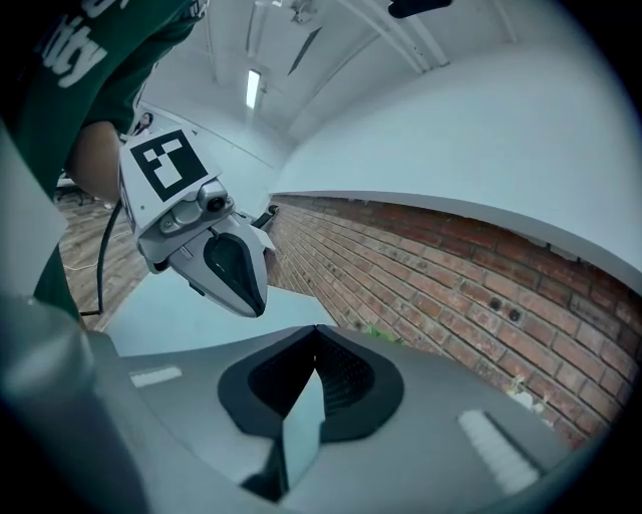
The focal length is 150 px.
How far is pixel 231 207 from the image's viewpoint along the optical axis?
0.495ft

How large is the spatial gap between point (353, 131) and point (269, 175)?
312.2 centimetres

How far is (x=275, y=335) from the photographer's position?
3.63 inches

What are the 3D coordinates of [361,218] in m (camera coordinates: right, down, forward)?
(0.261, -0.218, 0.934)

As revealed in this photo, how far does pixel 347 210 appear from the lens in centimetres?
108.9

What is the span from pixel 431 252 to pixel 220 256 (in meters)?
0.666

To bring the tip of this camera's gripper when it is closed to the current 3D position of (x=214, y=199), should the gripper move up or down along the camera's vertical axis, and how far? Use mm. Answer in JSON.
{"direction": "up", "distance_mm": 103}

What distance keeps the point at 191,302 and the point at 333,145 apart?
187.9cm

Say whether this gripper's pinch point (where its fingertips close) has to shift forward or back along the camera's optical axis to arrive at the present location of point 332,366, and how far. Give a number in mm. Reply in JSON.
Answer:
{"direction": "back", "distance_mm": 19}

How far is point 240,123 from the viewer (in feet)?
10.310

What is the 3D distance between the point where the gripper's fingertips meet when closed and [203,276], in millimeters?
106

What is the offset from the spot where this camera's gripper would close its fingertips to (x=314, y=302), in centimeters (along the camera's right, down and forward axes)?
(-3.0, 25.1, 79.3)

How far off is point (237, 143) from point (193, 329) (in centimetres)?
471.6

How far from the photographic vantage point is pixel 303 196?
6.618 ft

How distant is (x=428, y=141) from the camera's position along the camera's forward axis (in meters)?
0.549

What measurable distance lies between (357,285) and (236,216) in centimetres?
70.3

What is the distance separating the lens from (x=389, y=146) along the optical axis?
2.534 ft

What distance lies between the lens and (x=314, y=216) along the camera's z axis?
150.0 cm

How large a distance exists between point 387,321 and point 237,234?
2.055 ft

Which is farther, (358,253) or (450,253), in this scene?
(358,253)

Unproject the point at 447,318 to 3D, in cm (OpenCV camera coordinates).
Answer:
(42.6, 22.1, 39.8)

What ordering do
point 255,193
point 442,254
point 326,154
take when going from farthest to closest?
1. point 255,193
2. point 326,154
3. point 442,254

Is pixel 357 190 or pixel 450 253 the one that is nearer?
pixel 450 253

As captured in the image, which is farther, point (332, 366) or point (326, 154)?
point (326, 154)

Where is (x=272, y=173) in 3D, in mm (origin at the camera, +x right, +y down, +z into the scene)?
(-1299, -2147, 3743)

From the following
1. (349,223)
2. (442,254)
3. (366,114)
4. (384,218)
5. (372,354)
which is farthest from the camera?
(366,114)

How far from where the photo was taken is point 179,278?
440mm
